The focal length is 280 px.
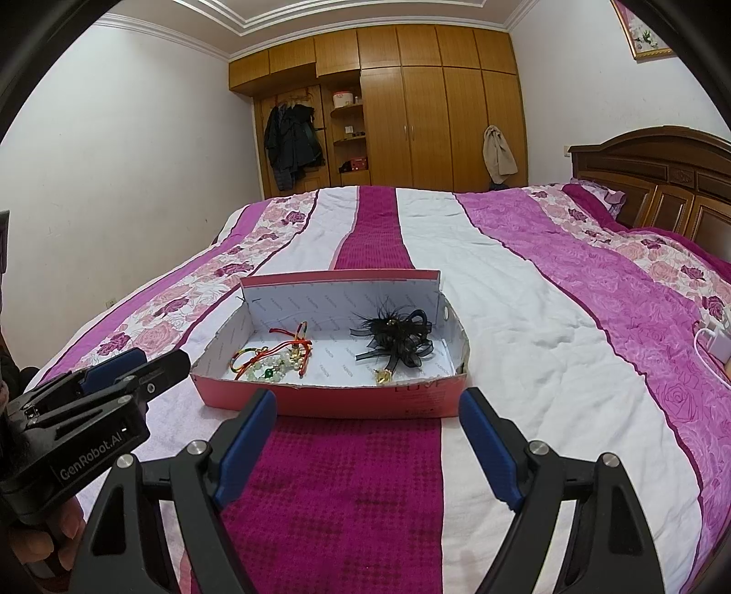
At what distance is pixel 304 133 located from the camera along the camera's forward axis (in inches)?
100.91

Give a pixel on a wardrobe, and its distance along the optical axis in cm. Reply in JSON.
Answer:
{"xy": [434, 114], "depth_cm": 203.8}

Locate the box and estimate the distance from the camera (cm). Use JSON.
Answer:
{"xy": [365, 402], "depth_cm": 22.7}

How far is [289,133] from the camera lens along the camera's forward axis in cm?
255.0

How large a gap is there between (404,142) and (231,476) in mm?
2736

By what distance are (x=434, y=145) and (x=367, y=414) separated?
2.648 m

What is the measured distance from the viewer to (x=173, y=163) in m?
1.561

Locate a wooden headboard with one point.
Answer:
(662, 182)

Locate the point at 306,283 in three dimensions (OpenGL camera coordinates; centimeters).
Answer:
(-7.6, 4.2, -35.3)

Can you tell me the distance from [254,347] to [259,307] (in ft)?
0.195

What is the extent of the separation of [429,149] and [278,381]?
2.608 metres

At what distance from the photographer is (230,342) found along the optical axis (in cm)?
32.7

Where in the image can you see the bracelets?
(270, 360)

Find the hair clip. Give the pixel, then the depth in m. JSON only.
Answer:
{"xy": [397, 341], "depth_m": 0.299}

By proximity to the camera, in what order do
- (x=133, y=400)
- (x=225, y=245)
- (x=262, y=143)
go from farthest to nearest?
1. (x=262, y=143)
2. (x=225, y=245)
3. (x=133, y=400)

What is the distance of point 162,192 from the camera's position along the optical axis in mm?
1520

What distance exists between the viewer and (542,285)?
1.437 ft

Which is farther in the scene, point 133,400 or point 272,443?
point 272,443

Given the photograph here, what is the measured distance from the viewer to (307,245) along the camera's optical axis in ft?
2.647

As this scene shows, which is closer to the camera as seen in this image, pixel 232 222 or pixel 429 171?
pixel 232 222

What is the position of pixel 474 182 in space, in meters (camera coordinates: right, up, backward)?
(1.040, 1.277, -2.310)

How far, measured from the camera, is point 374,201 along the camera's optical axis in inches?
46.48
